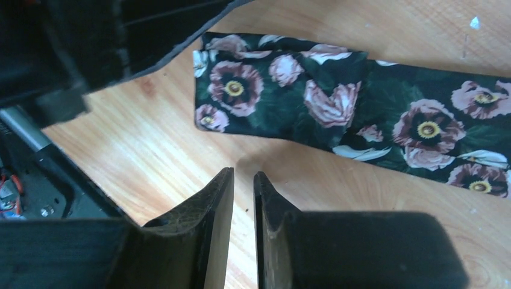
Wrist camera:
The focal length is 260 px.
what depth is the rose-printed fabric at (412,120) at
approximately 100 mm

In which direction and by how much should the end effector translate sideways to align with the rose-printed fabric at (412,120)?
right 68 mm

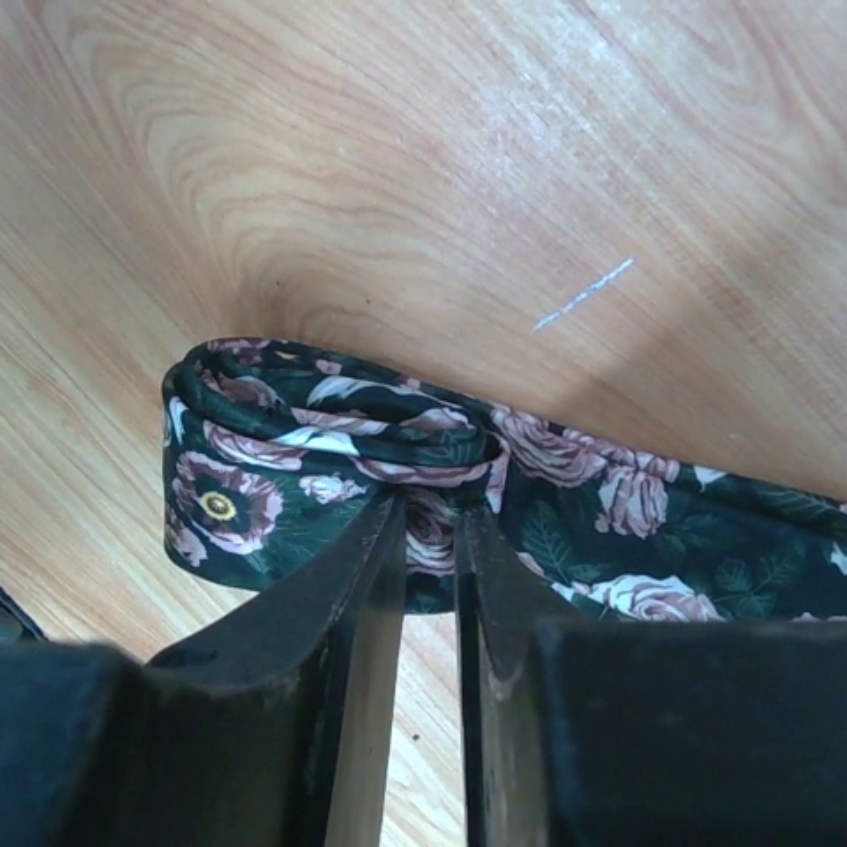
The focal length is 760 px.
what depth is the rose-printed fabric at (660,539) at
approximately 139 mm

In which direction and by how much should the end effector translate sideways to align with the rose-printed fabric?
right 43 mm

